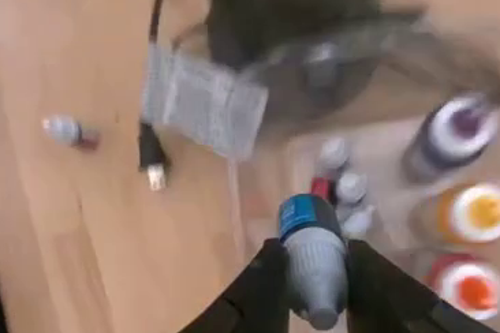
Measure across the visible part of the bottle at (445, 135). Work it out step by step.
Actual size ≈ 3.1 cm
Edge pixels: (430, 113), (466, 164)
Apparent size = √((466 - 430)² + (164 - 113)²) = 62 px
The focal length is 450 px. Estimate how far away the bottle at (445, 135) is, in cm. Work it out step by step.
Depth = focal length × actual size / apparent size = 450 × 3.1 / 62 = 22.5 cm
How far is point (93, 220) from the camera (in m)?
0.356
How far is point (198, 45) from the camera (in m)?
0.348
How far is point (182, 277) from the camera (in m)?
0.337
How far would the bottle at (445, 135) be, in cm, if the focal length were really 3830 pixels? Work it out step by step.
Depth = focal length × actual size / apparent size = 3830 × 3.1 / 62 = 191.5 cm
